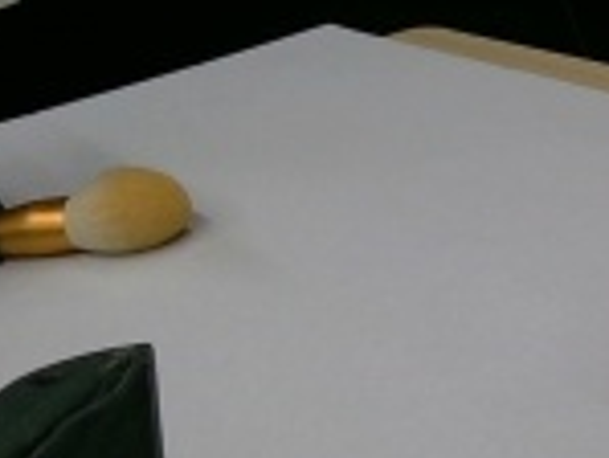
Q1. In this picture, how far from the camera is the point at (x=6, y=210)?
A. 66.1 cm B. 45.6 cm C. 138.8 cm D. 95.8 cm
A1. B.

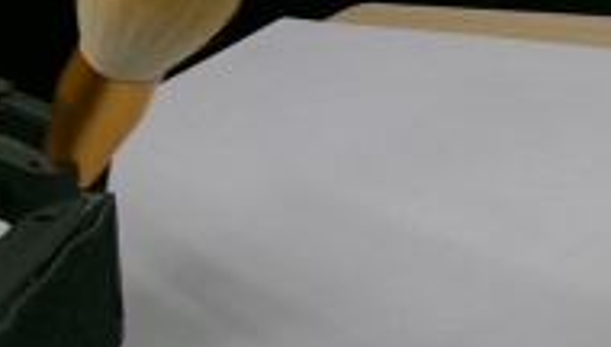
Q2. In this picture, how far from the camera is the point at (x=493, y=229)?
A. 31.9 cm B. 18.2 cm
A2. A.

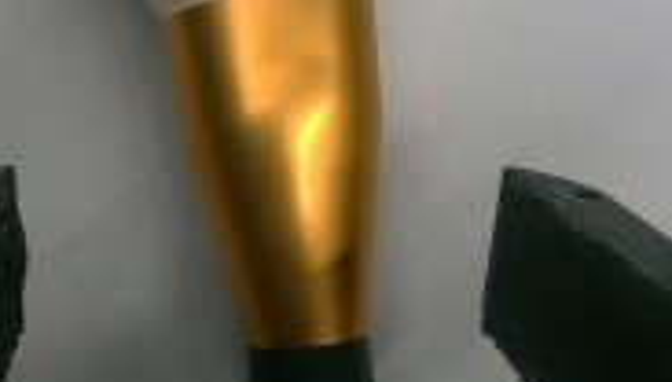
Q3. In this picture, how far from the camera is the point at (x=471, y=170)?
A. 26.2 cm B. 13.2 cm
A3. B.

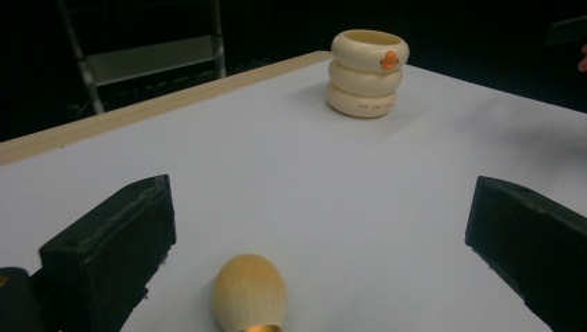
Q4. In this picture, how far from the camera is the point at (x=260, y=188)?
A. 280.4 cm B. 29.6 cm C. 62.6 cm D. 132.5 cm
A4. B.

